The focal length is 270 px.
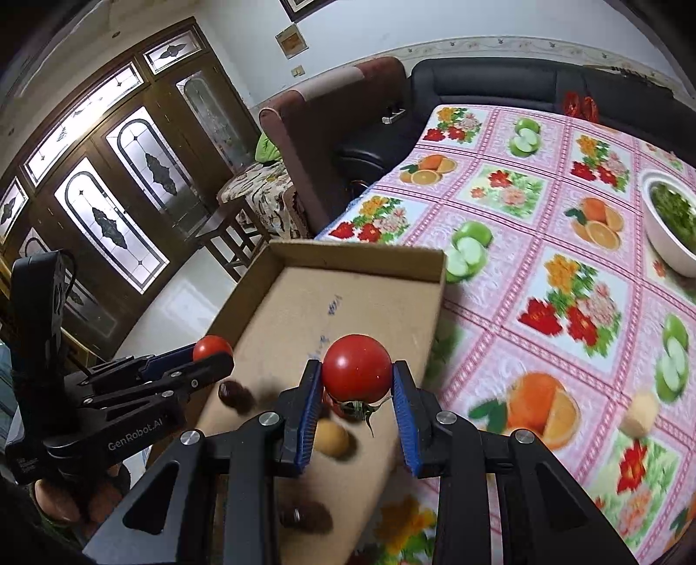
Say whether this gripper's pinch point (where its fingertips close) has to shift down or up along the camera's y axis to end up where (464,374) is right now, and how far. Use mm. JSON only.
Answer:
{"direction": "down", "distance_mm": 20}

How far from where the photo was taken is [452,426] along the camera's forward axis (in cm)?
6.9

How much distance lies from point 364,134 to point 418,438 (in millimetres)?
1468

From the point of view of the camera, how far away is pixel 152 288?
235.3 cm

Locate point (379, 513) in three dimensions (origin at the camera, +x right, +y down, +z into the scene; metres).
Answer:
(0.017, 0.147, 0.139)

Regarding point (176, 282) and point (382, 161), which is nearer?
point (382, 161)

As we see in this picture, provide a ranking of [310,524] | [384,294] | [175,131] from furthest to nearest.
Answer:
[175,131] > [384,294] > [310,524]

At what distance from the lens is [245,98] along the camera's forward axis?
2.28 meters

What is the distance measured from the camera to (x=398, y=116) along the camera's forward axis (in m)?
1.23

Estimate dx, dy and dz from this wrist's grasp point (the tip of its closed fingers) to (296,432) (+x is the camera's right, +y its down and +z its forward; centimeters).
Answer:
(-1.8, 0.2, -6.0)

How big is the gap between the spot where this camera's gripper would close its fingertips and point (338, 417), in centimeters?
8.1

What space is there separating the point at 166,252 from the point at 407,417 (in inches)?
124.24

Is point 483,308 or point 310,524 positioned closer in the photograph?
point 310,524

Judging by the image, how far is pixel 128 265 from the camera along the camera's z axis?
2.06m

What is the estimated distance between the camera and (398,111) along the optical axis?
124.0 centimetres

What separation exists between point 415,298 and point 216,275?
2.25 meters

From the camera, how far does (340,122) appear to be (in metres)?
1.15

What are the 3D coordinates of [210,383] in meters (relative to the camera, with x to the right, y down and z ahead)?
(-0.096, 0.056, 0.152)

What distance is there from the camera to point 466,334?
20.1 cm

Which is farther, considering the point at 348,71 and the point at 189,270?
the point at 189,270

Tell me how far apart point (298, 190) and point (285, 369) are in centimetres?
133.6

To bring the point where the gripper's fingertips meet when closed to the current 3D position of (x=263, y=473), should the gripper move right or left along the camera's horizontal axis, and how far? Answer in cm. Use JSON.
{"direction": "left", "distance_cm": 2.3}

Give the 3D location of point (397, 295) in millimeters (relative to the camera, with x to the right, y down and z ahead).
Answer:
(39, -3, 242)

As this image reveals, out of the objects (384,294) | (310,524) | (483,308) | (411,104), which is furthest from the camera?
(411,104)

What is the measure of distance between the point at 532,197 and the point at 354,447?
322mm

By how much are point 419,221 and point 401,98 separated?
150.0 cm

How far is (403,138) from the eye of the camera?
1139mm
